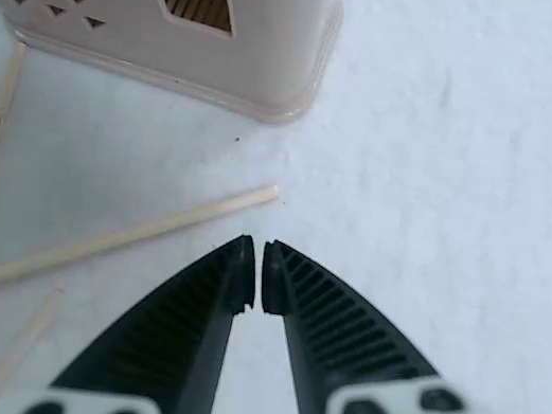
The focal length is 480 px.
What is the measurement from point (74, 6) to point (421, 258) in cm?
16.2

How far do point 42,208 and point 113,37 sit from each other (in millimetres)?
75

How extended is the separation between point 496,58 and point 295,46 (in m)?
0.109

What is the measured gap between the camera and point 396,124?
0.682ft

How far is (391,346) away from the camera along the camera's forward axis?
93 millimetres

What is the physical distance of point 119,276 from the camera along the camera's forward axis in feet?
0.633

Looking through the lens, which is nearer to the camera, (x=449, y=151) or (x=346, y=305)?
(x=346, y=305)

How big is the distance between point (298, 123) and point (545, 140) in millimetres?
108

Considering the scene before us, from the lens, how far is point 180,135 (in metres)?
0.208

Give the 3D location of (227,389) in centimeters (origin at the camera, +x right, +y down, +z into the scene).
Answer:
(-1.8, 6.8, 18.2)

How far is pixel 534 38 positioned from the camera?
0.714 feet

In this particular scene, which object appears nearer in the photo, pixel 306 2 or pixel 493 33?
pixel 306 2

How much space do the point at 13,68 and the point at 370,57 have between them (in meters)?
0.161

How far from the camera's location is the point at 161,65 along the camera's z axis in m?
0.197

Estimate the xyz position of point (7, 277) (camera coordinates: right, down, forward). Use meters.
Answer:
(-0.105, 0.028, 0.191)

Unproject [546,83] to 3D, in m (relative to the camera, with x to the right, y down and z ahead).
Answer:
(0.122, -0.056, 0.212)

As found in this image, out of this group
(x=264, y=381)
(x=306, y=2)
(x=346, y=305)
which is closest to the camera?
(x=346, y=305)

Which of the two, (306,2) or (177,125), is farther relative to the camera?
(177,125)

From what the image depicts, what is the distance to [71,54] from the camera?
211 millimetres

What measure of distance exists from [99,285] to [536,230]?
179 millimetres

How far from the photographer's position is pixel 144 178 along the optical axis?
203 millimetres

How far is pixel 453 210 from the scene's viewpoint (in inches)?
7.82

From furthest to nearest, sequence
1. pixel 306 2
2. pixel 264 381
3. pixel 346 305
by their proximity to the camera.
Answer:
pixel 264 381
pixel 306 2
pixel 346 305
